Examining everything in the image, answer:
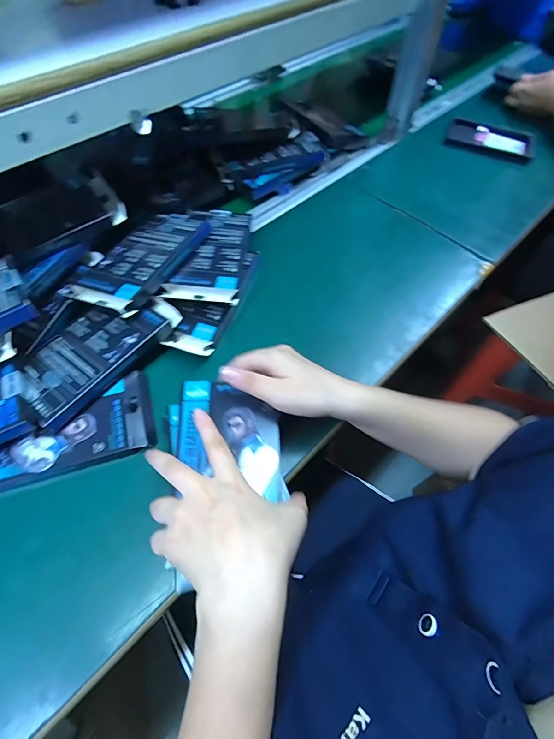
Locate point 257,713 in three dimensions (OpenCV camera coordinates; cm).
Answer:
(-1.1, 20.0, 20.7)

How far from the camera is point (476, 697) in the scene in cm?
16.2

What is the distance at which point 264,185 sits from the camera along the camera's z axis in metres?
0.56

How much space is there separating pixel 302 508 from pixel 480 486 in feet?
0.47

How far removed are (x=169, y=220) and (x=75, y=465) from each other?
0.32 metres

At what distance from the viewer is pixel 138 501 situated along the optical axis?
0.35 metres

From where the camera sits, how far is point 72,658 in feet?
0.95

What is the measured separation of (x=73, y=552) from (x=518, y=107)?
1.03 m

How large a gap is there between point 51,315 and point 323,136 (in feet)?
1.75

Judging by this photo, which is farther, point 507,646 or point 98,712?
point 98,712

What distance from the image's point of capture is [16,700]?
0.27 meters

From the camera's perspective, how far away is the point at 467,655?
0.585ft

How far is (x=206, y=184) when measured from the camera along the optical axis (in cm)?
53.1

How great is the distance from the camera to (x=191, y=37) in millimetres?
338

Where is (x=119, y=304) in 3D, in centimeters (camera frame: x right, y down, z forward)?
(-17.0, -7.0, 38.4)

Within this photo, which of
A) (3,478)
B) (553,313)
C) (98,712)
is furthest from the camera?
(98,712)

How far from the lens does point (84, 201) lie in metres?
0.43

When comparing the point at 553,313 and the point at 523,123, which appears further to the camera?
the point at 523,123

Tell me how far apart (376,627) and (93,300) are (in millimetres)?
397

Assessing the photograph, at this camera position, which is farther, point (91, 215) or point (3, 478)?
point (91, 215)

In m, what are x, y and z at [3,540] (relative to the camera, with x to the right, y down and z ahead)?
(-0.245, 0.154, 0.320)

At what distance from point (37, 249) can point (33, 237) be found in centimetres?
1.7

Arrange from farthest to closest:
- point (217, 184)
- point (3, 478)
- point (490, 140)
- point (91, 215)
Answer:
point (490, 140) → point (217, 184) → point (91, 215) → point (3, 478)
